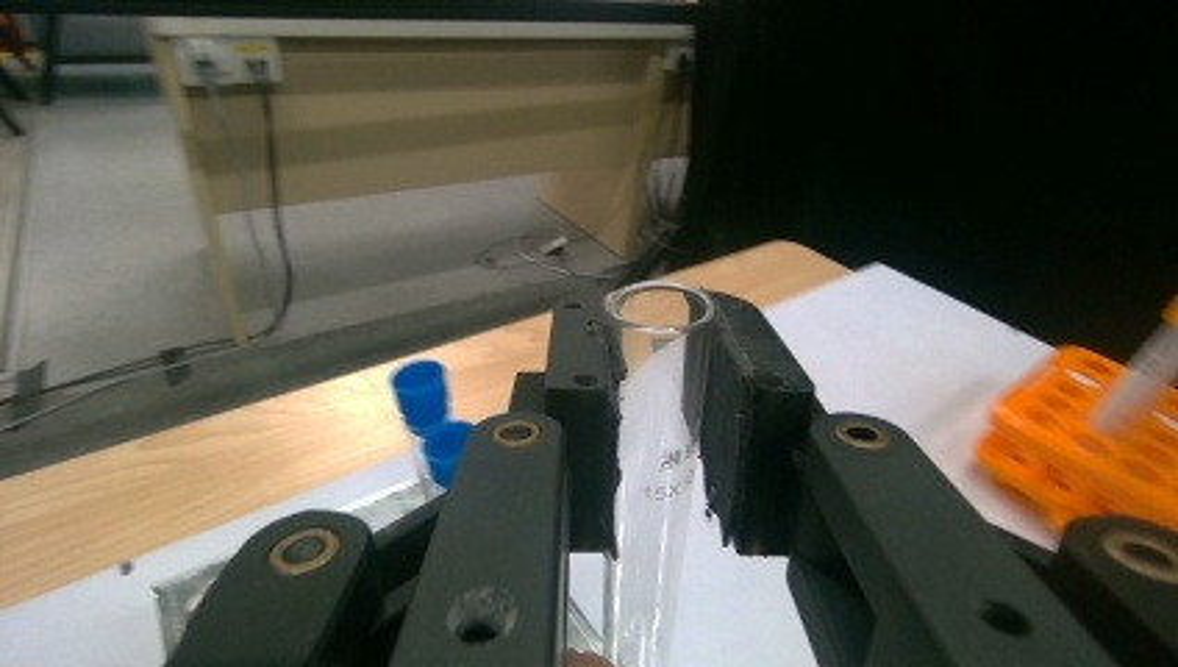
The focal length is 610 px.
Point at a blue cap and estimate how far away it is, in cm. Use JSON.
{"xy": [418, 379], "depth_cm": 17.7}
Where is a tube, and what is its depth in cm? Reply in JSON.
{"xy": [648, 526], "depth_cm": 9.6}
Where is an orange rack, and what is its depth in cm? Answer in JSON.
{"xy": [1084, 473], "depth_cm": 29.7}
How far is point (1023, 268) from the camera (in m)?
1.001
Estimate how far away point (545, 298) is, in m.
1.755
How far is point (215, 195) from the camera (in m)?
1.276
